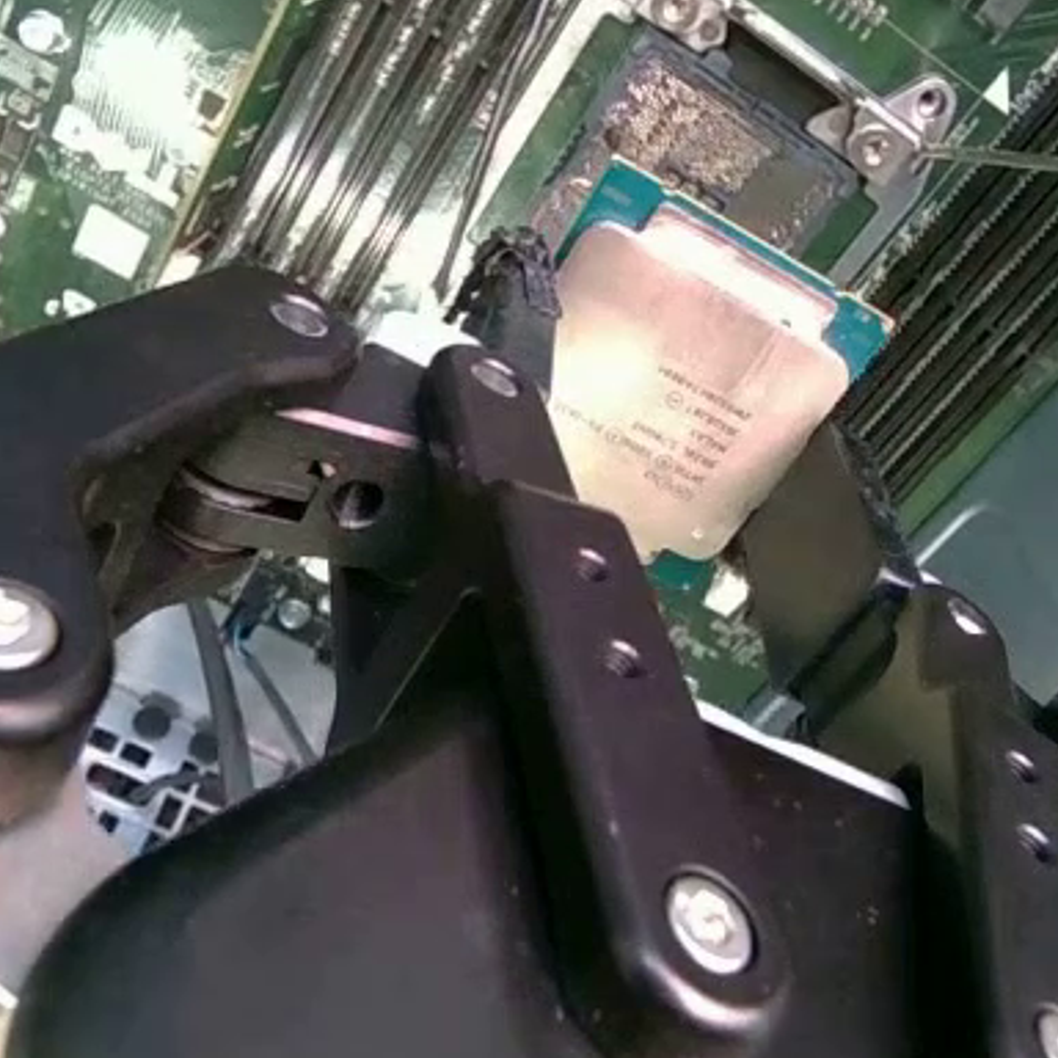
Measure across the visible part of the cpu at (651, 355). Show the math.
Real size ~ 4.2 cm
Opposite edges: (561, 293), (797, 456)
Size in pixels = sqrt((797 - 561)**2 + (456 - 293)**2) = 287 px
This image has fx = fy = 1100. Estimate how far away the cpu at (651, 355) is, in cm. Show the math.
Distance = focal length * real size / size in pixels = 1100 * 4.2 / 287 = 16.1 cm
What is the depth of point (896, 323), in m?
0.232
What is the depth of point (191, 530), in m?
0.102
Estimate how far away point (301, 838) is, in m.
0.063
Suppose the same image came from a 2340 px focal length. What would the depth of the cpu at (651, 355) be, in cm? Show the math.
Distance = focal length * real size / size in pixels = 2340 * 4.2 / 287 = 34.2 cm
